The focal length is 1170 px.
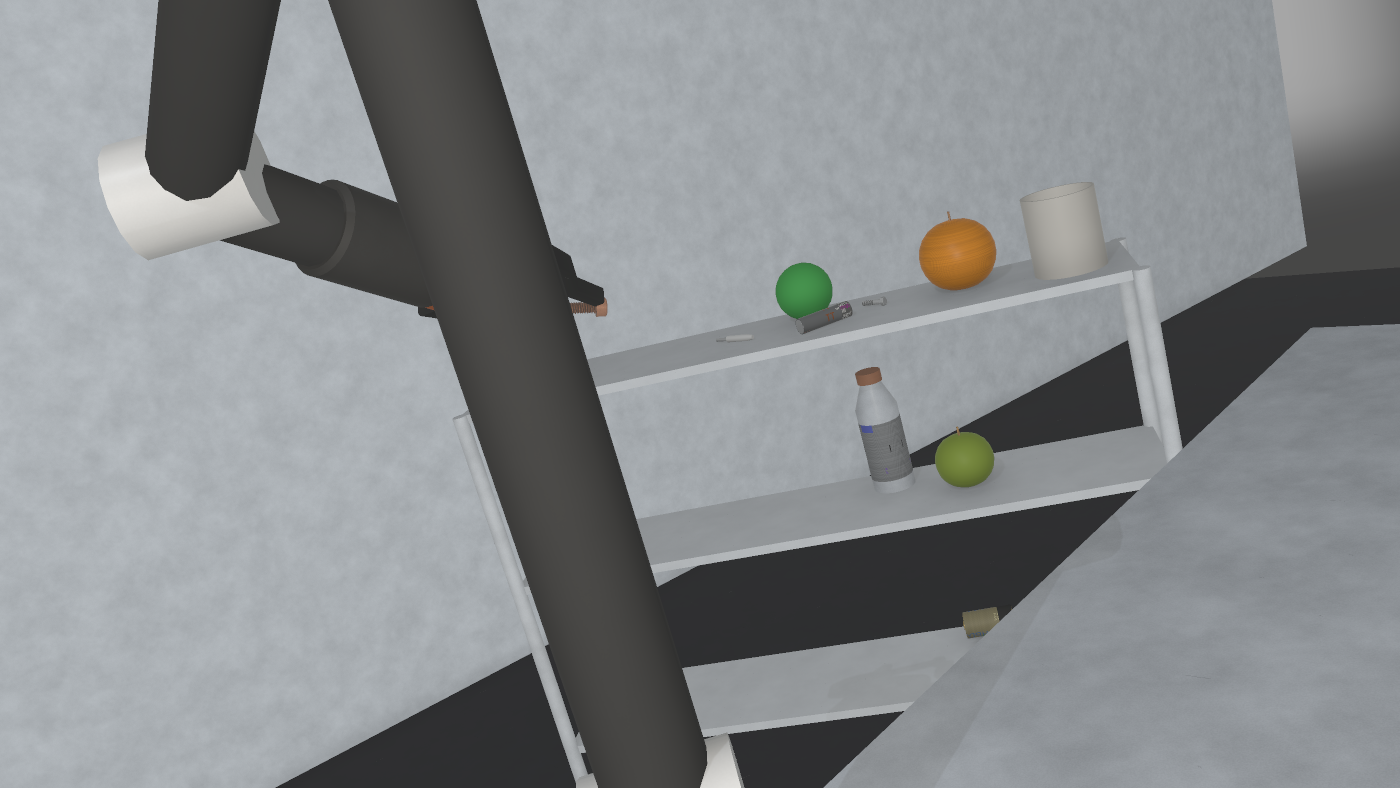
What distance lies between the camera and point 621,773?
416mm

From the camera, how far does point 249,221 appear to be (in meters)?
0.54

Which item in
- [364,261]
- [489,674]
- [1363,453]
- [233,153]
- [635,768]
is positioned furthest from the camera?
[489,674]

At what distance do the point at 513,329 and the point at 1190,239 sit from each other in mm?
4271

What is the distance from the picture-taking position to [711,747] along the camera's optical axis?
441 millimetres

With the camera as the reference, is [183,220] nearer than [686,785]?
No

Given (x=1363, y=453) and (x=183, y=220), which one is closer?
(x=183, y=220)

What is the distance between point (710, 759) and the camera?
1.423ft

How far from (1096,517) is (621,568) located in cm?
258.9

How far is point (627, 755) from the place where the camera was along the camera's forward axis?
41.3 cm

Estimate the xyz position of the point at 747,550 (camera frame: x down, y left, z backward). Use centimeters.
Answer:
(18.2, -5.5, -135.7)

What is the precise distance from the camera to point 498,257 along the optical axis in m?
0.36

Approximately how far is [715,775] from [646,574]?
83 mm

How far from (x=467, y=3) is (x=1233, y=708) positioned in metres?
0.49

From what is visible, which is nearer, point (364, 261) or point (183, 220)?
point (183, 220)

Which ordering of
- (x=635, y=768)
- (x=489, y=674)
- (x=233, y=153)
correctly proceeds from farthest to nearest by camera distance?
(x=489, y=674), (x=233, y=153), (x=635, y=768)

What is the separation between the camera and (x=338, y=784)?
253.7 centimetres

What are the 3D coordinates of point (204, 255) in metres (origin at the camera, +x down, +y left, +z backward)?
(-0.290, 1.039, -2.447)

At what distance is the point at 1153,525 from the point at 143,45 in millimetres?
2264

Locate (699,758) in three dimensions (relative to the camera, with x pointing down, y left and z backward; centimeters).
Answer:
(13.4, 0.0, -42.8)

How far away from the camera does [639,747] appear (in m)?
0.41

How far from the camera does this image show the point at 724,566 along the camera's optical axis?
3.11 metres

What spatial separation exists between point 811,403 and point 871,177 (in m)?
0.68
